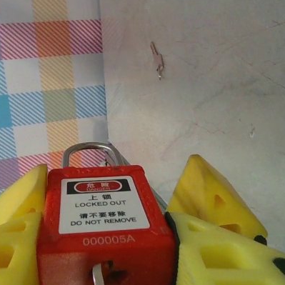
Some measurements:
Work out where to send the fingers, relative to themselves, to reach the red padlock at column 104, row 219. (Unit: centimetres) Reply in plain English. I'd say 0.0 cm to the left, 1.0 cm up and 0.5 cm back.
